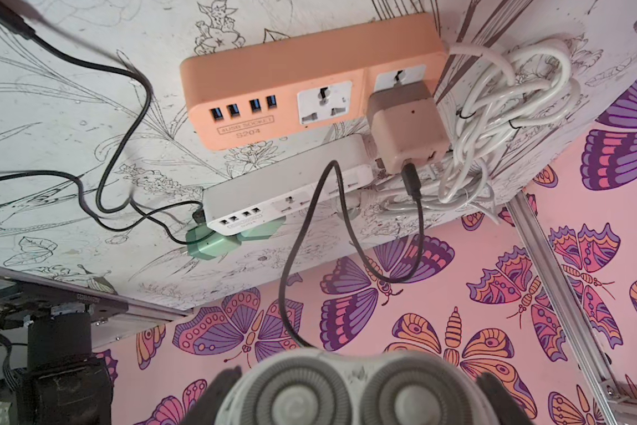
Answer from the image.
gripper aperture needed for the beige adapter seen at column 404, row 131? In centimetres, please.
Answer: 4.5cm
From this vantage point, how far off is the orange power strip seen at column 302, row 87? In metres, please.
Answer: 0.216m
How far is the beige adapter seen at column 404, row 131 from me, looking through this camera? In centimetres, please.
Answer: 23.1cm
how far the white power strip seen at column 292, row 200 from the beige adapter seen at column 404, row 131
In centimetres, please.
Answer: 15.6cm
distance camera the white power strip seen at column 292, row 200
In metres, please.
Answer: 0.350m
